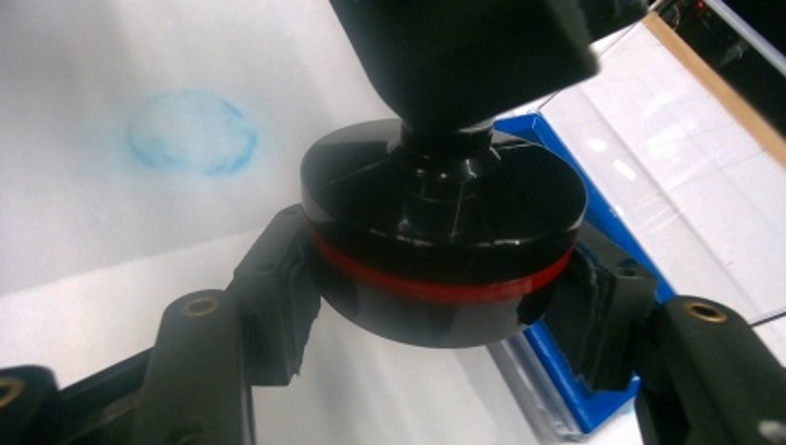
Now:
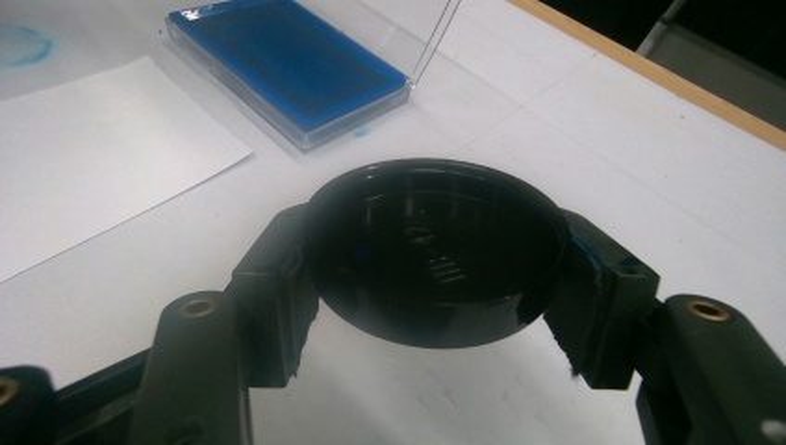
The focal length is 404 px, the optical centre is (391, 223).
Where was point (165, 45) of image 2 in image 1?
hidden
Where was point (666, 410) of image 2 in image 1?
on the gripper
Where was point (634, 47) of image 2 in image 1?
out of view
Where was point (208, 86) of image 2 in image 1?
hidden
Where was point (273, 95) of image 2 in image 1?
[540, 340]
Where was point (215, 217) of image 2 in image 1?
out of view
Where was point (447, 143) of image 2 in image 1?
out of view
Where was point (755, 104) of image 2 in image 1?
out of view
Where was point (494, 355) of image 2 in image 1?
out of view
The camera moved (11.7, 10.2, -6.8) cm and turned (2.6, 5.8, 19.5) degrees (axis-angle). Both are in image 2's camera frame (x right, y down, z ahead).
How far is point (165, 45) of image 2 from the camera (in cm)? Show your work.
Match in image 1: hidden, so can't triangulate
Depth by eye ~ 25.4 cm
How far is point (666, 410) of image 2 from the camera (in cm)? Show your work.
Match in image 1: it moves with the camera, so can't triangulate
Depth by eye ~ 5.8 cm
